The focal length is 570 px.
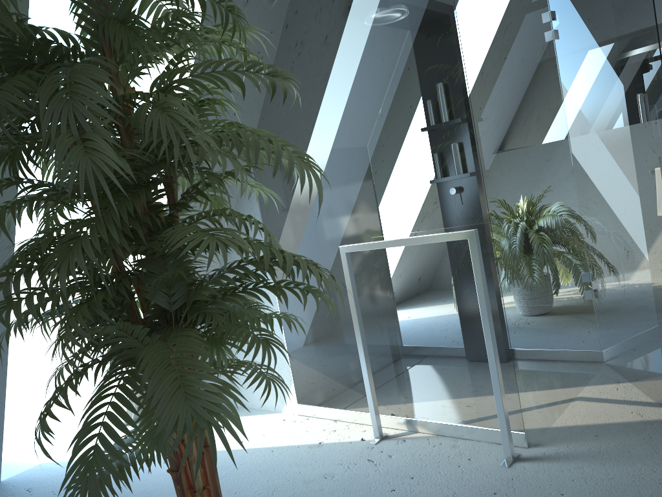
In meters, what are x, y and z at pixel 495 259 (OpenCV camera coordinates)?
(0.61, 0.04, 2.13)

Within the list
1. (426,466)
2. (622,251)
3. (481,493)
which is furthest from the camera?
(622,251)

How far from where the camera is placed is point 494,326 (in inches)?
85.8

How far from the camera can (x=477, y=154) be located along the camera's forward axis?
210 cm

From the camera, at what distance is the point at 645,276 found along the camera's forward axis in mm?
2242

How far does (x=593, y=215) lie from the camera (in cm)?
270

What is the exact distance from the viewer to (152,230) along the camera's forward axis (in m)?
1.43

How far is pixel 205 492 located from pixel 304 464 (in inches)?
38.7

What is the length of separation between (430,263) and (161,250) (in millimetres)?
1212

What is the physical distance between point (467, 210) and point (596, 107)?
81 cm

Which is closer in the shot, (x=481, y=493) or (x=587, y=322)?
(x=481, y=493)

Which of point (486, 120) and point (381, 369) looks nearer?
point (381, 369)

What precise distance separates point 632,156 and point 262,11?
1.62m

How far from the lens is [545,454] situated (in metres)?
2.10

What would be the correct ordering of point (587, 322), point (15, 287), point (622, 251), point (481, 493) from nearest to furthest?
point (15, 287)
point (481, 493)
point (622, 251)
point (587, 322)

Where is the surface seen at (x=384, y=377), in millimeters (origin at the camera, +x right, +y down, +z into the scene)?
(239, 578, 2571)

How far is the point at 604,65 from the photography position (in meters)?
2.28

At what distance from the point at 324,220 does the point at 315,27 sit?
0.84m

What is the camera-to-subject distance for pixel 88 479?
3.79 ft

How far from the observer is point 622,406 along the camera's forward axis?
238cm

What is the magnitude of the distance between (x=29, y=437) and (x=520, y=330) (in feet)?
9.31

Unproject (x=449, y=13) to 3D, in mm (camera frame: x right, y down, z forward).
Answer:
(429, -848, 2076)

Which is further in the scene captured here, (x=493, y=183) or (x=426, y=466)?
(x=493, y=183)
